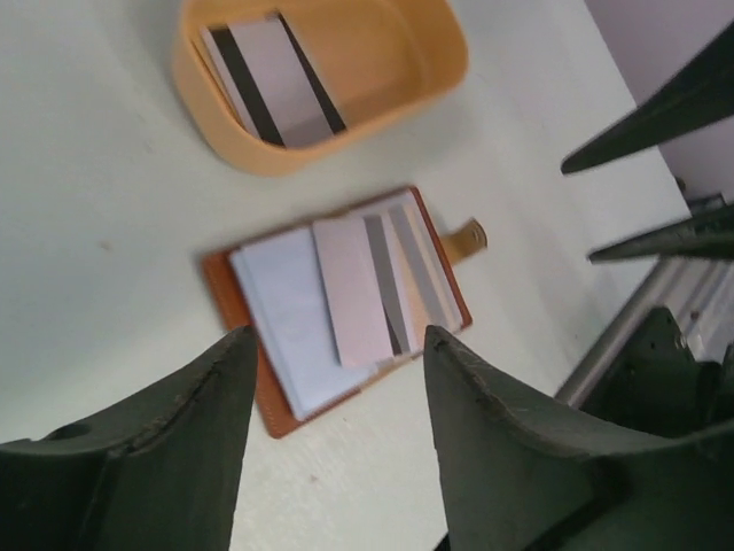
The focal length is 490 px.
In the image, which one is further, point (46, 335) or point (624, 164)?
point (624, 164)

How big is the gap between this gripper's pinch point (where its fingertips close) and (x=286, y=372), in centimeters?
12.1

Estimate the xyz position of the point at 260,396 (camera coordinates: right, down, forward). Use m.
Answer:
(-0.056, 0.064, 0.256)

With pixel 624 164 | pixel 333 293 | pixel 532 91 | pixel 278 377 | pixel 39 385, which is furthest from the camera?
pixel 624 164

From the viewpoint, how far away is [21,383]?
0.204m

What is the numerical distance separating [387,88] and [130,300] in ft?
0.716

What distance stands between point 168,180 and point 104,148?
3.3 centimetres

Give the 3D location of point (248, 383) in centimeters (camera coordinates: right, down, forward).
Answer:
(-3.3, 3.0, 13.3)

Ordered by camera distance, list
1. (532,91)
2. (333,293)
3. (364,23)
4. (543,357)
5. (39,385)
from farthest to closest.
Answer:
(532,91) > (543,357) > (364,23) > (333,293) > (39,385)

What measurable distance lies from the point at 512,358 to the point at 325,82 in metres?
0.232

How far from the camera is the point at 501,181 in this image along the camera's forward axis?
39.4cm

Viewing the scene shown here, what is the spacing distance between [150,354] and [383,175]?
185 millimetres

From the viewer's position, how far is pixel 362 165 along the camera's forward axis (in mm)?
324

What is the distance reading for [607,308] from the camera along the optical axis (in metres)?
0.437

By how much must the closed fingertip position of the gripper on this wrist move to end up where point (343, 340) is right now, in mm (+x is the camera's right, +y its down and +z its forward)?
(-5, 19, 130)

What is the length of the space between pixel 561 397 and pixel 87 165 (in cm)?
35.6

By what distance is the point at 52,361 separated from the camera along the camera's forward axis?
212 mm

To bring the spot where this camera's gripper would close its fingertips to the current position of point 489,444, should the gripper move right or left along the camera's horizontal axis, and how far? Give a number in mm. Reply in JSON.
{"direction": "right", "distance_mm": 29}

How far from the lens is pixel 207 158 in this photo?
0.268 metres

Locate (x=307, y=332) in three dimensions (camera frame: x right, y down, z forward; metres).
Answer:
(-0.033, 0.031, 0.271)

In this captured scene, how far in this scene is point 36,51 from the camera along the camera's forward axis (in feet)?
0.759

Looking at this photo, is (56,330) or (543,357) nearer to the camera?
(56,330)

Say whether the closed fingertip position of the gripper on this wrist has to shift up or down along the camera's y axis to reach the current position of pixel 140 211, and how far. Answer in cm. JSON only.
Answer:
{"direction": "up", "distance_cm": 5.0}

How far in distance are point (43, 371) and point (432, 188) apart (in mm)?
260

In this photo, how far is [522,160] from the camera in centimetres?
41.2

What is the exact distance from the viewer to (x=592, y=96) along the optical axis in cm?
48.8
